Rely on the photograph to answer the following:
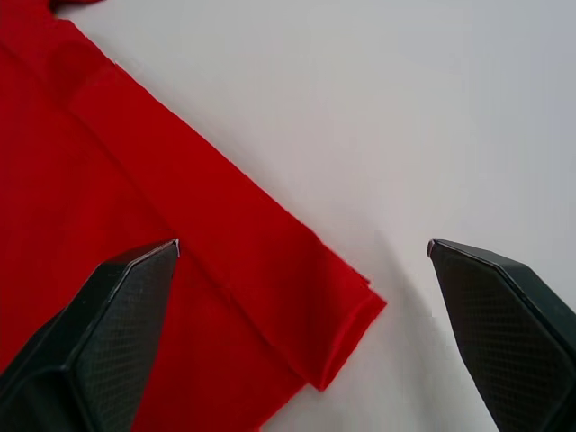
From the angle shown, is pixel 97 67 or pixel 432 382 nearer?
pixel 432 382

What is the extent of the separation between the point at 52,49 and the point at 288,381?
22.0 cm

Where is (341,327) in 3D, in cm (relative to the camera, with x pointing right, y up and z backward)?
(1.6, -3.4, -10.5)

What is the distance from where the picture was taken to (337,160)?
0.151m

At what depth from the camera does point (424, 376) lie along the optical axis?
10.3 cm

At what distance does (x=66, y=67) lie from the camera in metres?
0.192

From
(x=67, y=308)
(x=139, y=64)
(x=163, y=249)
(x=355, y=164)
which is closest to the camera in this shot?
(x=67, y=308)

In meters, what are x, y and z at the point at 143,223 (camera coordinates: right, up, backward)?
(-0.060, -0.004, -0.144)

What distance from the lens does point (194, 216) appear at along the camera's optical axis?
13.9 cm

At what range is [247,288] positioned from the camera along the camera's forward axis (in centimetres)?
11.8

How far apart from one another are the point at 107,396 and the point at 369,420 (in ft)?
0.242

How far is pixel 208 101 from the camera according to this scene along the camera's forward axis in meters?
0.191

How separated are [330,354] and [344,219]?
0.051 meters

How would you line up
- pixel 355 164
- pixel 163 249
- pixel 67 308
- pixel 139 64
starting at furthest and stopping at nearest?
pixel 139 64 → pixel 355 164 → pixel 163 249 → pixel 67 308

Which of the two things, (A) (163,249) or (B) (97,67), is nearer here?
(A) (163,249)

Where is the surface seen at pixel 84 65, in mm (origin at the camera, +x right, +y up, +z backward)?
(-112, 81, -190)

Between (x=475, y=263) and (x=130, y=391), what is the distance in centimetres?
7.7

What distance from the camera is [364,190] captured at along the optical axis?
0.463ft

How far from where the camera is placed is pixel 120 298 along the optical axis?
6.6cm

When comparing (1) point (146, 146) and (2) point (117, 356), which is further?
(1) point (146, 146)

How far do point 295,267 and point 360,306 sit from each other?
25mm

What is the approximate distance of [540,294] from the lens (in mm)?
64
